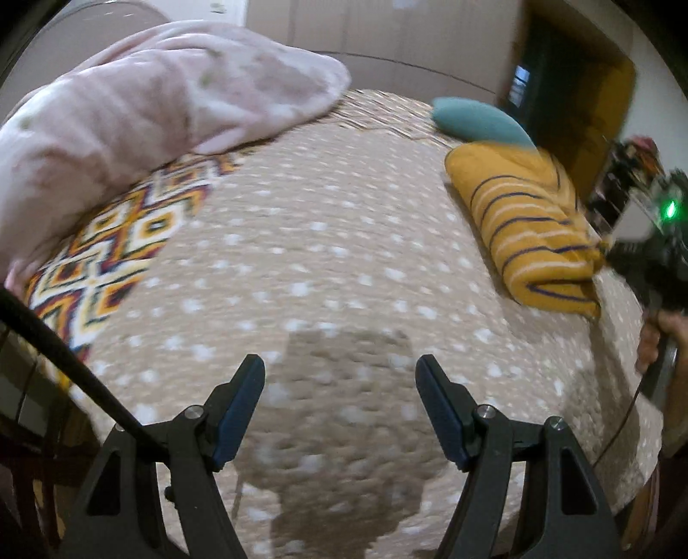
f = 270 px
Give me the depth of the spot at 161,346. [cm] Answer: ~16.0 centimetres
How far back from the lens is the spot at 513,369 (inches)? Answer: ~7.5 inches
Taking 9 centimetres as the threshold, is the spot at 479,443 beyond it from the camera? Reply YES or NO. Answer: NO
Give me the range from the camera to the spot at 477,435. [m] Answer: ~0.061 metres
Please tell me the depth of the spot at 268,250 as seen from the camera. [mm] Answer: ~251 millimetres
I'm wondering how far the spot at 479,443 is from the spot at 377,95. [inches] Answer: ~56.7 inches
